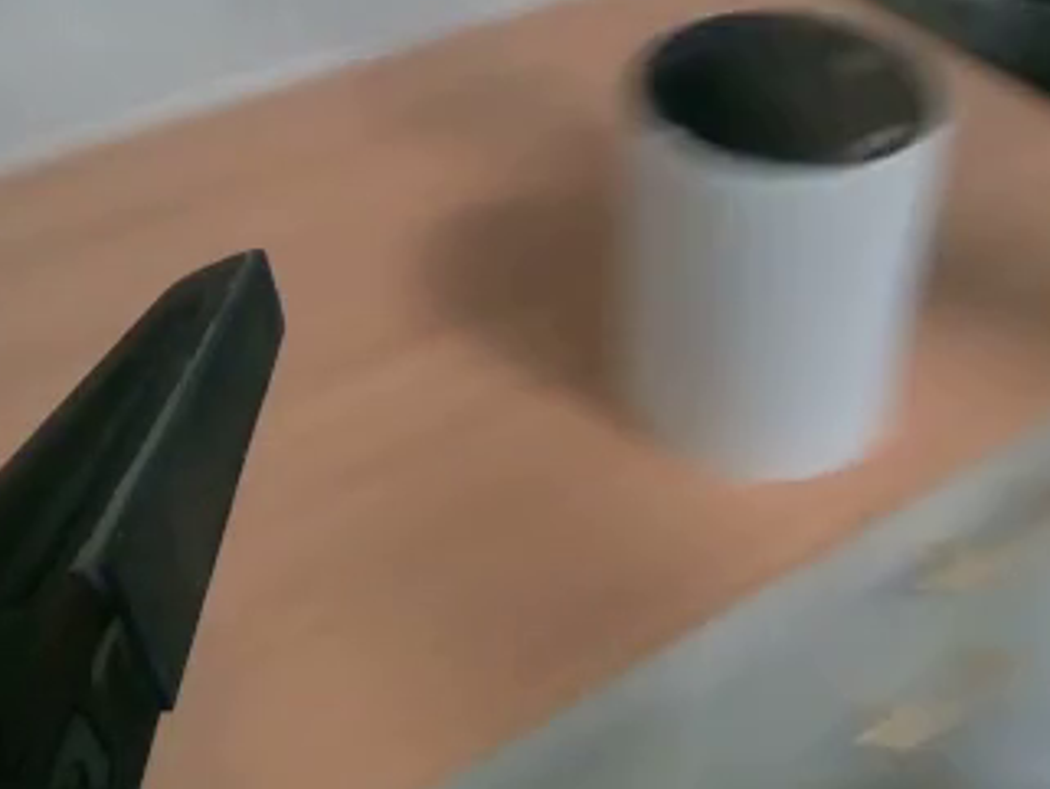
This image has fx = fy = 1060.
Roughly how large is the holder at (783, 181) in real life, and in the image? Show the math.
Real size: about 23.1 cm
Opposite edges: (759, 478), (798, 11)
Size in pixels = sqrt((798 - 759)^2 + (478 - 11)^2) = 469 px
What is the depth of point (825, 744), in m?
0.886
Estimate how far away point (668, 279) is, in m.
0.483
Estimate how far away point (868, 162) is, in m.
0.419
